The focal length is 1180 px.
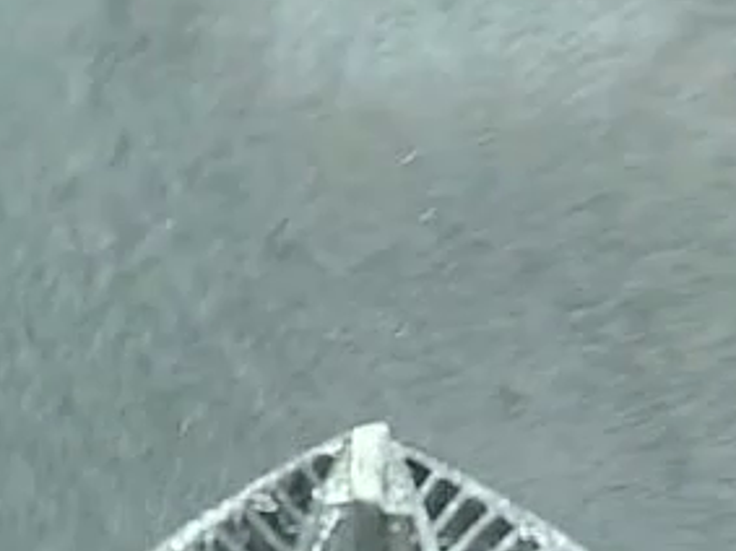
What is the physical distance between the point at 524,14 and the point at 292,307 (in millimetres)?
64

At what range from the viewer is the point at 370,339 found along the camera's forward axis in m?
0.190

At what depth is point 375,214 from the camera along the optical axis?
7.67 inches

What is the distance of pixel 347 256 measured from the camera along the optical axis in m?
0.194

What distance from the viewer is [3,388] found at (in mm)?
197

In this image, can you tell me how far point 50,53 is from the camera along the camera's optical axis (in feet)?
0.685

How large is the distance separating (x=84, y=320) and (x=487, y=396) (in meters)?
0.067

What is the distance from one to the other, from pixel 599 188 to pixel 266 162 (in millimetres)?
55

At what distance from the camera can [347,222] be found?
19.5 cm

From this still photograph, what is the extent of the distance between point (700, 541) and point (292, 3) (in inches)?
4.44

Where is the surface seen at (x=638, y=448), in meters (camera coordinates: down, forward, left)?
(0.027, 0.183, -0.042)

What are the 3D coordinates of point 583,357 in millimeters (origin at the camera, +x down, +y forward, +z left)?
(13, 186, -34)

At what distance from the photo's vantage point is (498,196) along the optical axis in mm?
194

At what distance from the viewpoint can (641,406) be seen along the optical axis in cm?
18.4

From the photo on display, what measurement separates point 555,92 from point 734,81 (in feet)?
0.100

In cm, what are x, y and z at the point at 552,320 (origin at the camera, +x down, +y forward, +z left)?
(0.7, 18.7, -2.9)

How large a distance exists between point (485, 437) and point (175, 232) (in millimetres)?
61

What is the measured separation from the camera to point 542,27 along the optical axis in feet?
0.658
